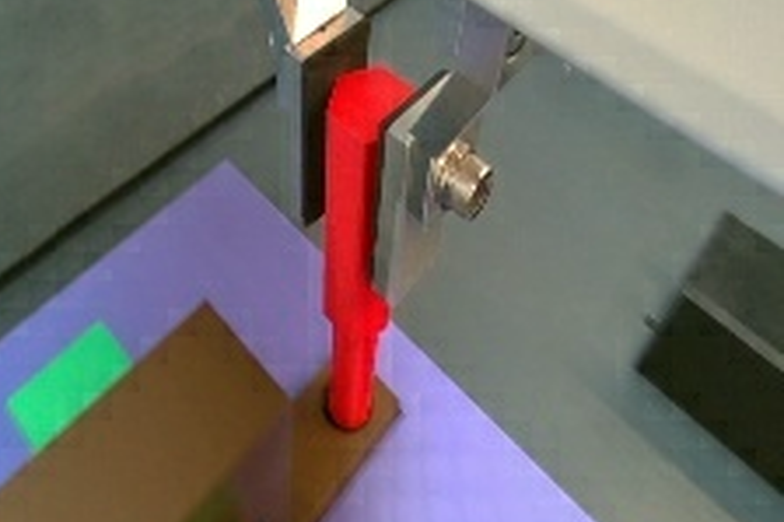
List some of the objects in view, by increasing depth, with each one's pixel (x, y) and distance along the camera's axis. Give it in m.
- green block: [43, 408], 0.144 m
- black block: [719, 348], 0.260 m

